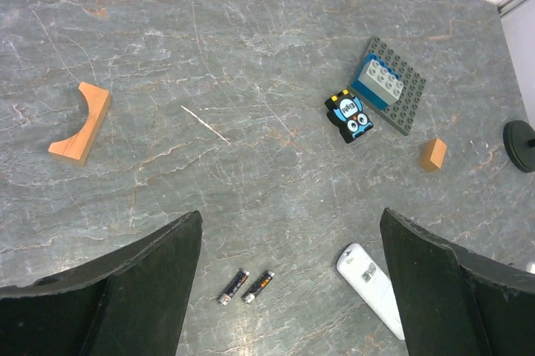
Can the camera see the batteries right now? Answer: yes
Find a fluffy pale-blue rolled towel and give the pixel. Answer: no fluffy pale-blue rolled towel in view
